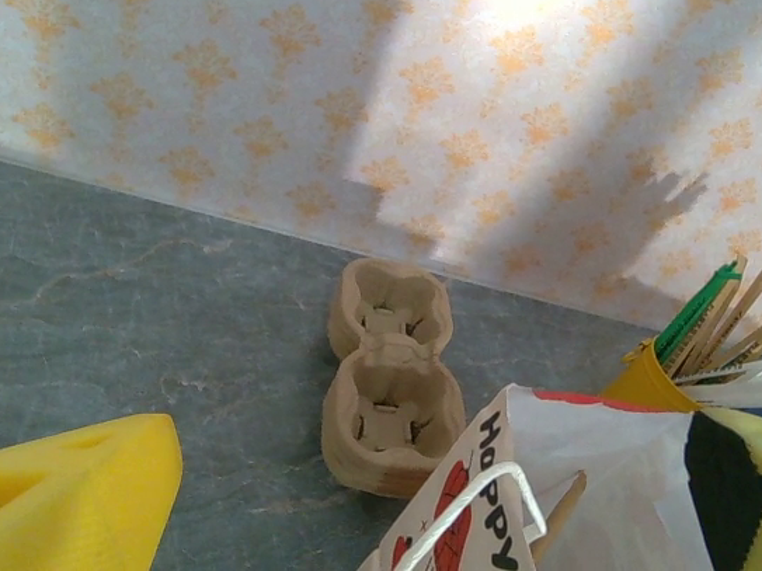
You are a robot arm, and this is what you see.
Q1. Which is nearest the camera out of the brown moulded-pulp two-cup carrier and the bag?
A1. the bag

Q2. Hey, how wide's the brown moulded-pulp two-cup carrier? A rough figure will do.
A2. about 10 cm

